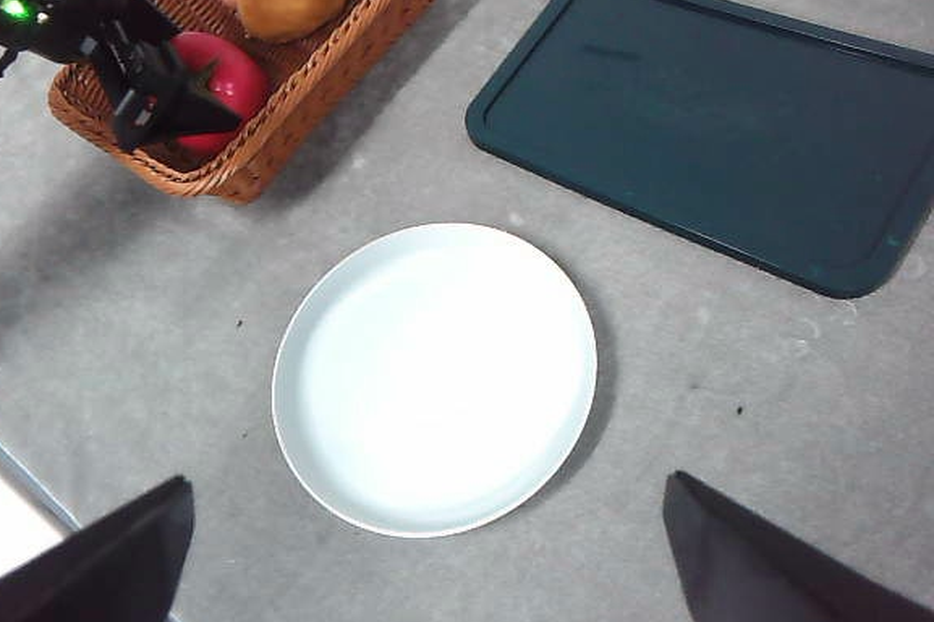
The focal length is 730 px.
Getting the TCP in line with the tomato at (233, 80) takes 0.131 metres left and 0.045 metres up.
Looking down the gripper's axis, the fingertips are behind the tomato at (233, 80) by 0.415 metres.
